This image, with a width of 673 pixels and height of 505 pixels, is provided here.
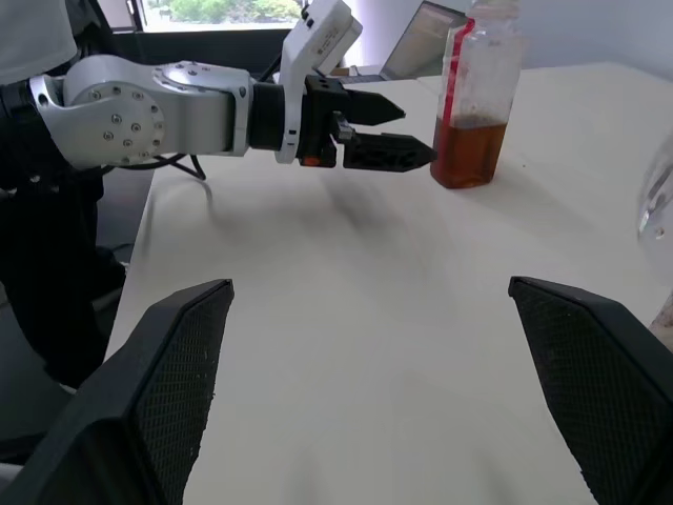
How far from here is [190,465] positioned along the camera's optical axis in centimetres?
7.5

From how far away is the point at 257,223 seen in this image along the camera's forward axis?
1.107 ft

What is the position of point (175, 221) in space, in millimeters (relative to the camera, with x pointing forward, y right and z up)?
(343, -130, 26)

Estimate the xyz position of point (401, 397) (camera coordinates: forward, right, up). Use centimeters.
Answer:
(21.5, 3.6, -7.4)

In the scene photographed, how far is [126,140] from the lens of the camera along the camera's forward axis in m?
0.280

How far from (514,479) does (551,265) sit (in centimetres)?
16.3

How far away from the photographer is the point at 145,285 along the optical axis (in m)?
0.288

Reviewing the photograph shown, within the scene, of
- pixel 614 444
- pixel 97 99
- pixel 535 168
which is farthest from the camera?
pixel 535 168

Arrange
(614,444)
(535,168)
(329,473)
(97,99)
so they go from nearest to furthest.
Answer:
(614,444), (329,473), (97,99), (535,168)

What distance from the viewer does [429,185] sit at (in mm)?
384

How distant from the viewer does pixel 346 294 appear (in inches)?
10.91

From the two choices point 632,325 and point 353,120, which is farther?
point 353,120

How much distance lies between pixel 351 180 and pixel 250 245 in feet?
0.414

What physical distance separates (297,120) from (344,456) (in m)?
0.220

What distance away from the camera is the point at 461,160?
37.2 cm

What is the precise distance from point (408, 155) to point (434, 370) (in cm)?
16.6

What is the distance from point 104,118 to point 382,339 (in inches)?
8.82

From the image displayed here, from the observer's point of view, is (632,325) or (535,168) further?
(535,168)

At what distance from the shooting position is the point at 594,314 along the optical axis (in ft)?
0.239

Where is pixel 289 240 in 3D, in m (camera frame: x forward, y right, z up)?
(0.321, -0.033, 0.010)

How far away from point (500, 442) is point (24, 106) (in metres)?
0.329

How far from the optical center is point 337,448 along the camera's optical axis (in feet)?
0.644

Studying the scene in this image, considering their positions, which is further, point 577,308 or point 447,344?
point 447,344
